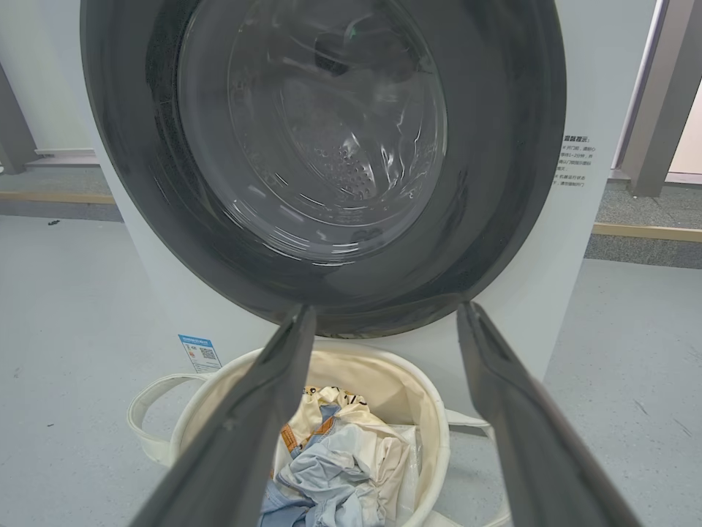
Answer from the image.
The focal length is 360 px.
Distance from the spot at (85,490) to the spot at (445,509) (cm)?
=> About 55.2 cm.
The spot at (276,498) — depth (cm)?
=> About 37.9 cm.
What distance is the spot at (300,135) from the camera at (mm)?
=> About 438 mm.
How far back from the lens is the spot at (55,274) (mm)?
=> About 1203 mm.
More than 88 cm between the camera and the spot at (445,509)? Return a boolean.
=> False
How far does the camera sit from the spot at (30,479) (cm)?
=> About 60.1 cm.
